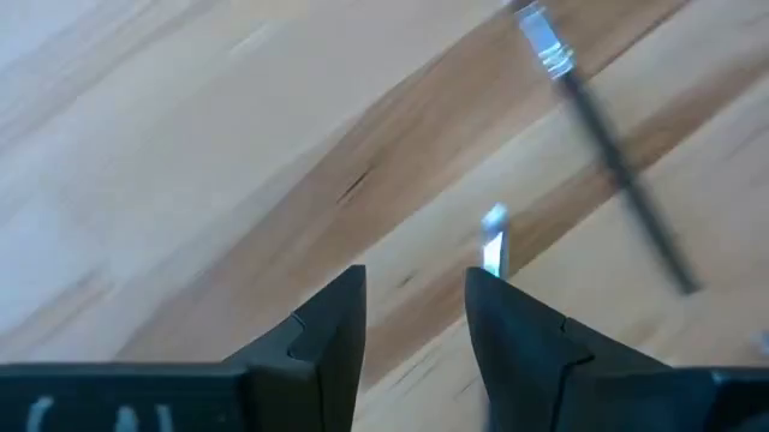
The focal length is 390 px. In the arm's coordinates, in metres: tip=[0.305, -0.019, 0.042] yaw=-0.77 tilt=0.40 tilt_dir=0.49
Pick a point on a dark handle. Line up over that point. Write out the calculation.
Dark handle: at (613, 156)
Where the gripper would land: (401, 273)
Gap right in the picture ≈ 0.082 m
Gap up in the picture ≈ 0.045 m
Picture right, in the arm's axes = (cos(yaw), sin(yaw)) = (cos(-0.77), sin(-0.77)) = (0.718, -0.696)
Picture up, in the arm's axes = (-sin(yaw), cos(yaw)) = (0.696, 0.718)
Move = gap right × picture right + gap up × picture up = 0.082 × (0.718, -0.696) + 0.045 × (0.696, 0.718) = (0.090, -0.025) m
Target = tip + move = (0.305, -0.019) + (0.090, -0.025) = (0.395, -0.044) m
Length of the move = √(0.090² + (-0.025)²) = 0.093 m
Lined up already (within 0.02 m)? 0.093 ≥ 0.02, so no
